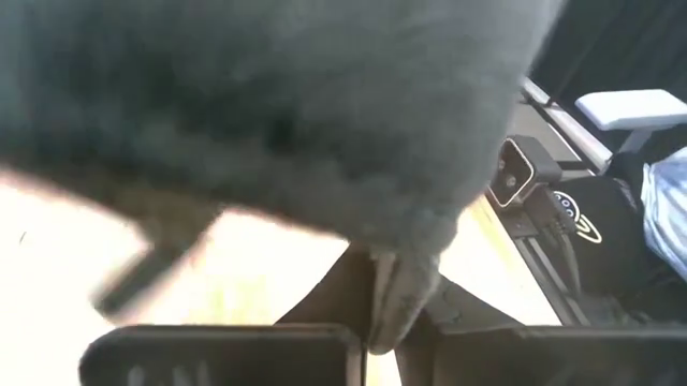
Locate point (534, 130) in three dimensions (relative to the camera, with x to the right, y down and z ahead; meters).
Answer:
(1.077, -0.378, 1.975)

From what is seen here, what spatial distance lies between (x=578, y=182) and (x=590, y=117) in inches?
5.26

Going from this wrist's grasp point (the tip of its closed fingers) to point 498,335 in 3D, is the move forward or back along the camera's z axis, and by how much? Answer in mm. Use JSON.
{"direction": "back", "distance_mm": 68}

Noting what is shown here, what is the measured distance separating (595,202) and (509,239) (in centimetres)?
53.8

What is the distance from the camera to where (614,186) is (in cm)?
68.6

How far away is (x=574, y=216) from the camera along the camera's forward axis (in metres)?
0.664

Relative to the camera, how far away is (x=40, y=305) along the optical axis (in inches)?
7.20

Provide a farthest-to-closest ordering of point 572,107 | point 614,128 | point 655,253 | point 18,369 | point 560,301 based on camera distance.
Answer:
point 572,107, point 614,128, point 655,253, point 560,301, point 18,369

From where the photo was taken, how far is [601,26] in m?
1.841

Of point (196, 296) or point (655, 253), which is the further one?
point (655, 253)

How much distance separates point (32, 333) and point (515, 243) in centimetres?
30.5

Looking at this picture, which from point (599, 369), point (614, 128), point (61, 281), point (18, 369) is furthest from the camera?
point (614, 128)

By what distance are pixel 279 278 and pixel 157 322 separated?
7.0cm

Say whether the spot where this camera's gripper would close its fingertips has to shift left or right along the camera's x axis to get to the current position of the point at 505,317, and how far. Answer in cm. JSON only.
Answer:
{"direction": "right", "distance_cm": 1.8}

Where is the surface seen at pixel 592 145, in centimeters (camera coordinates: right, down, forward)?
(134.3, -27.8, 187.6)

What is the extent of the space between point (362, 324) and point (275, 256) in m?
0.170

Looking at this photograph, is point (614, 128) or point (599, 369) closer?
point (599, 369)

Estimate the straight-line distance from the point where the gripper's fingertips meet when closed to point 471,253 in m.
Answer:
0.167

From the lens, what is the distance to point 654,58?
1.620m

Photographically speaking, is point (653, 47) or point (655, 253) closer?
point (655, 253)

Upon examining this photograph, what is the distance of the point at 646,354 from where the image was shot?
0.118 feet

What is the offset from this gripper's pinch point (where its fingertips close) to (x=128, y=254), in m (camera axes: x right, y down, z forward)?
(-0.143, 0.017, 0.101)

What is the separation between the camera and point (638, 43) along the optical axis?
5.502ft

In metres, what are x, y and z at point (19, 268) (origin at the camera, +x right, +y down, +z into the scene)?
(-0.184, 0.041, 0.194)

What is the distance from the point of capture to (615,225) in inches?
25.09

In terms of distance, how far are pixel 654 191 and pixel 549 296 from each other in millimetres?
586

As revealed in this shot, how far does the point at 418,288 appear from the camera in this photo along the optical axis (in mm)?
65
